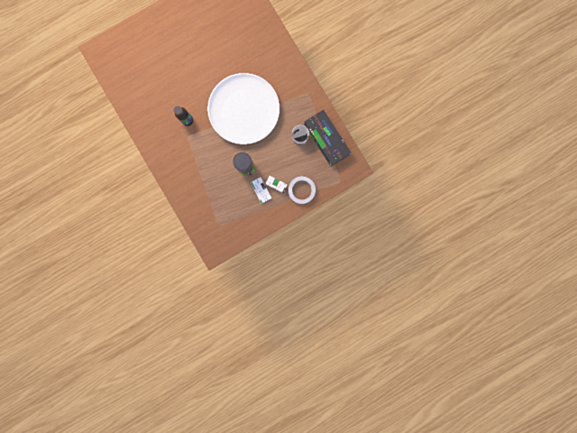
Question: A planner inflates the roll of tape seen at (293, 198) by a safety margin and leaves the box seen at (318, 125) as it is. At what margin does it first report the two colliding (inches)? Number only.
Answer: 3.7

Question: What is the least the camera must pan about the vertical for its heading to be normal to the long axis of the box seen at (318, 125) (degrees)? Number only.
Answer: 58

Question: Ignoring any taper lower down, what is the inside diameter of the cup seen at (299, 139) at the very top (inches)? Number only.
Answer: 2.4

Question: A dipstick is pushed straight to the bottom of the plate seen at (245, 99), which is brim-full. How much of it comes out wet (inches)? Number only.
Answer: 1.3

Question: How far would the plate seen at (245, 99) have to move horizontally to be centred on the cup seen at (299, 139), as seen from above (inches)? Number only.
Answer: 9.4

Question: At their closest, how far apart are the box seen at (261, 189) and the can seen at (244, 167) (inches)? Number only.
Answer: 1.0

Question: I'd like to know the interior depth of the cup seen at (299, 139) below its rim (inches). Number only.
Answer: 2.2

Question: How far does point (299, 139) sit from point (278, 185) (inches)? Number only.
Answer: 8.0

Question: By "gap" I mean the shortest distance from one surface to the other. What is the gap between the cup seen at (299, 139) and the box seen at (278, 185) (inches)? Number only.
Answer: 6.2

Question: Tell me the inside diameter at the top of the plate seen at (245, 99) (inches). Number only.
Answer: 10.5

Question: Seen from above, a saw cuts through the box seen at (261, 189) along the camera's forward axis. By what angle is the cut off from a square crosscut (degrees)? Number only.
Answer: 62

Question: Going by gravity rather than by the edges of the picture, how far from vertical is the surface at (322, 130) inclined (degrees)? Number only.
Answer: 90

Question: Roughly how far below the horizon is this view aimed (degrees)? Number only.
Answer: 88

